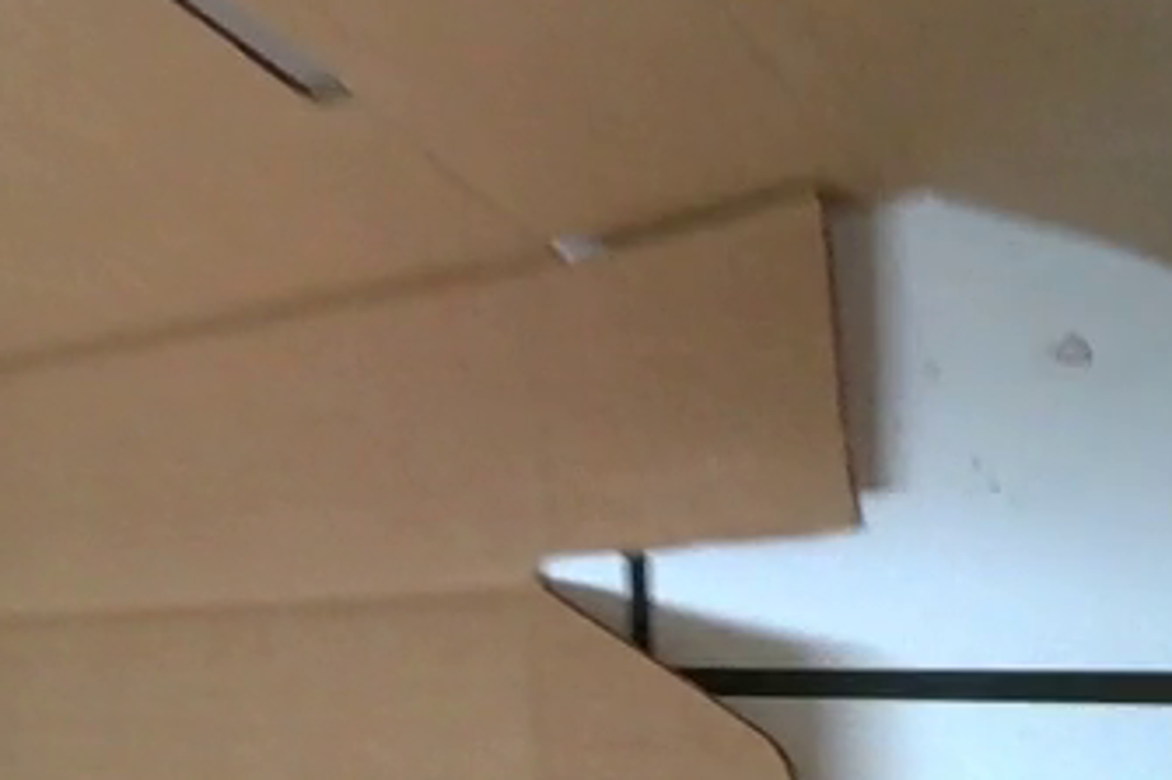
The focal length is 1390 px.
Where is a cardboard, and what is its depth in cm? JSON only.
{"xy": [449, 435], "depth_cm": 22.1}
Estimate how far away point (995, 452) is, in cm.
17.7
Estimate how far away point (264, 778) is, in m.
0.235
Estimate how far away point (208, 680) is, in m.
0.244
